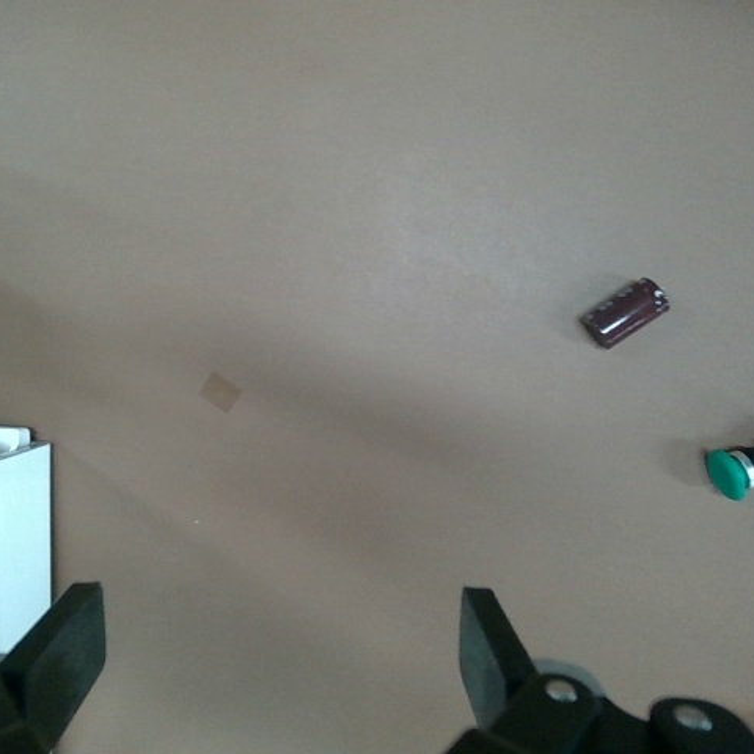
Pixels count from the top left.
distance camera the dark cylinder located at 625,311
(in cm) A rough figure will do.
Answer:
Roughly 43 cm from the viewpoint.
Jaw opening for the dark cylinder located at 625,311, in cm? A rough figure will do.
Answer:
About 3 cm, judging by the image.
